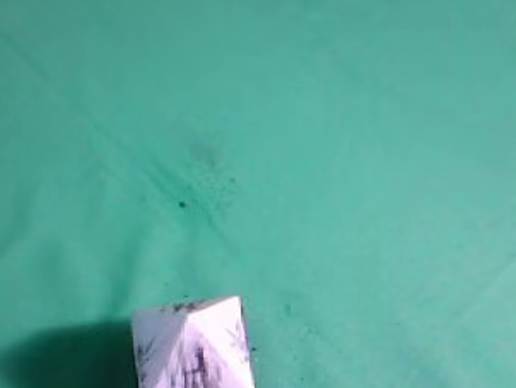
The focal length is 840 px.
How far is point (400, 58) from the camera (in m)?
0.594
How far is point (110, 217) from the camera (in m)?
0.546
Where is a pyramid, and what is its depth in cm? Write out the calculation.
Location: (193, 371)
Edges: (136, 375), (250, 363)
Size in pixels = sqrt((250 - 136)^2 + (375 - 363)^2) = 115 px
Actual size ≈ 5.9 cm
Depth = focal length * actual size / size in pixels = 840 * 5.9 / 115 = 43.1 cm
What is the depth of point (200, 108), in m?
0.582
